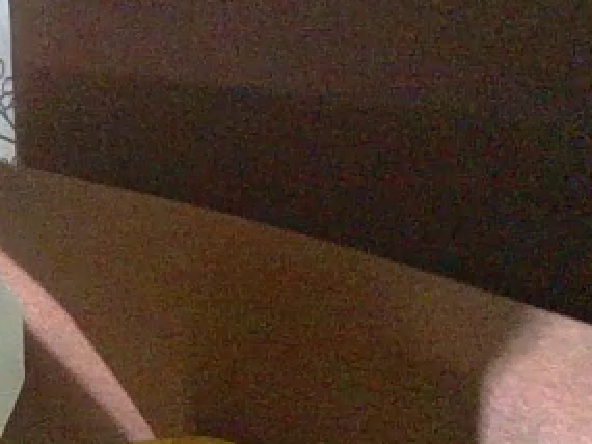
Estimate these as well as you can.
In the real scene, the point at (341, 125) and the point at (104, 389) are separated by 5.0 centimeters, point to point.
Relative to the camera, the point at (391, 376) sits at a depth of 7.7 centimeters.
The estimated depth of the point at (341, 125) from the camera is 7.3 centimeters.
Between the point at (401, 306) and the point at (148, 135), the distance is 3.3 centimeters.
